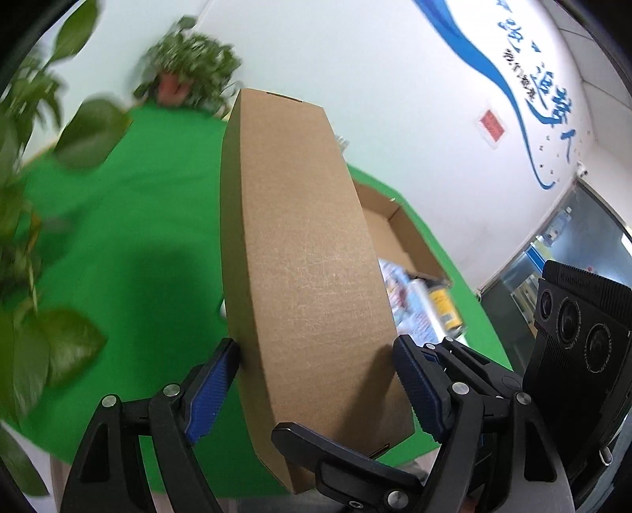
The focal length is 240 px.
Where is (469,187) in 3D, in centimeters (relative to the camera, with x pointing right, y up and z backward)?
(114.6, 64.5, -147.4)

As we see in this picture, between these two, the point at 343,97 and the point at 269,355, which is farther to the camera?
the point at 343,97

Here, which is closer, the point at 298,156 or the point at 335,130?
the point at 298,156

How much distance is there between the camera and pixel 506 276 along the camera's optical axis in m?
2.276

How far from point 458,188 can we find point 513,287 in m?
1.660

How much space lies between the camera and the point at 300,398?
102mm

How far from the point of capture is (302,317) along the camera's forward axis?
117 millimetres

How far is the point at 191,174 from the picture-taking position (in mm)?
374

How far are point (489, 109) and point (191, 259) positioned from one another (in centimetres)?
182.6

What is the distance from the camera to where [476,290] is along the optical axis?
8.301 feet

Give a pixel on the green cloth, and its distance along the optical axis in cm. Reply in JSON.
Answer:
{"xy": [130, 221], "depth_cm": 24.1}

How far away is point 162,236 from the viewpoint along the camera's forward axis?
0.850ft

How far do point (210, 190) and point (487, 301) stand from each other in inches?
123.68

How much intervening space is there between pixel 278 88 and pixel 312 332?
4.021ft

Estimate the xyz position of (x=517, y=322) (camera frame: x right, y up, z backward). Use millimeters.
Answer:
(2301, -559, -2020)

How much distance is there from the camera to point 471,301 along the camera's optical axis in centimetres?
67.1

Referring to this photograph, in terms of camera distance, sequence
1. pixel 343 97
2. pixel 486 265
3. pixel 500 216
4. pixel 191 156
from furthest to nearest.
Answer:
pixel 486 265 → pixel 500 216 → pixel 343 97 → pixel 191 156

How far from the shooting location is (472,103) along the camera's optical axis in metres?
0.990
